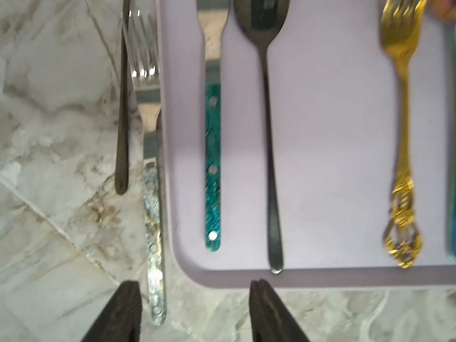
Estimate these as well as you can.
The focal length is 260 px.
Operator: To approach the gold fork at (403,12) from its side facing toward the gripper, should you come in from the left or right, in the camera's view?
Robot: Left.
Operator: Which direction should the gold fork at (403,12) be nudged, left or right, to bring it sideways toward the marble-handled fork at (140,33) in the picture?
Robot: Left.
